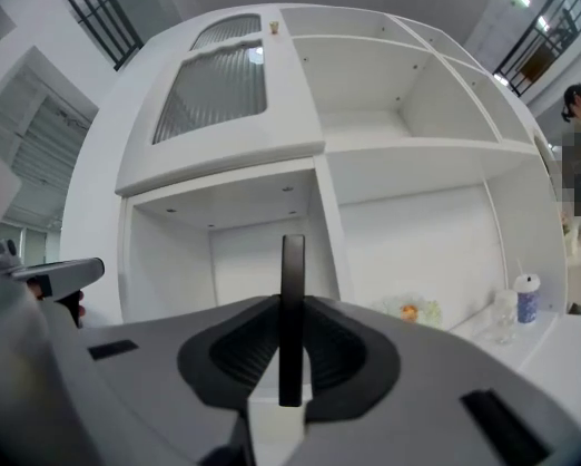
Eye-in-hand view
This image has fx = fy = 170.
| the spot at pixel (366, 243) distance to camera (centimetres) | 39 |
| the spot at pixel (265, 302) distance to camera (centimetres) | 10 |
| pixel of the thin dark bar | (291, 317) |
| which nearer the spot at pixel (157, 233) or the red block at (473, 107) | not in this picture |
